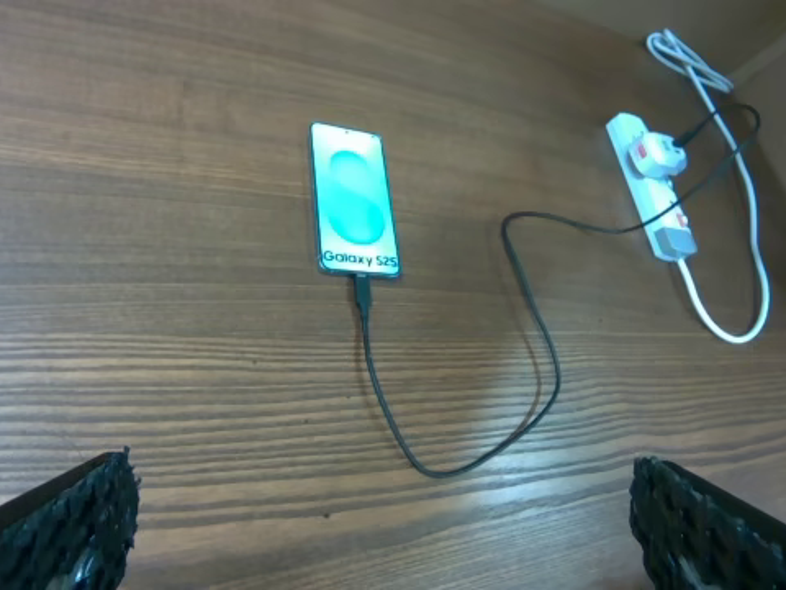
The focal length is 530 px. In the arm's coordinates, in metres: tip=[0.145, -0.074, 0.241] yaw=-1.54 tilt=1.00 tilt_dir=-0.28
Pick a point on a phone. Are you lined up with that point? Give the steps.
Phone: at (357, 251)
Going straight down, the gripper lands at: (197, 540)
Offset right in the picture ≈ 0.088 m
Offset up in the picture ≈ 0.214 m
Picture right, in the arm's axes = (cos(yaw), sin(yaw)) = (cos(-1.54), sin(-1.54)) = (0.031, -1.000)
Picture up, in the arm's axes = (-sin(yaw), cos(yaw)) = (1.000, 0.031)
Move = offset right * picture right + offset up * picture up = 0.088 * (0.031, -1.000) + 0.214 * (1.000, 0.031) = (0.217, -0.081) m
New position = tip + move = (0.145, -0.074) + (0.217, -0.081) = (0.362, -0.155) m
Length of the move = sqrt(0.217^2 + (-0.081)^2) = 0.232 m
Lined up (within 0.02 m)? 0.232 >= 0.02, so no
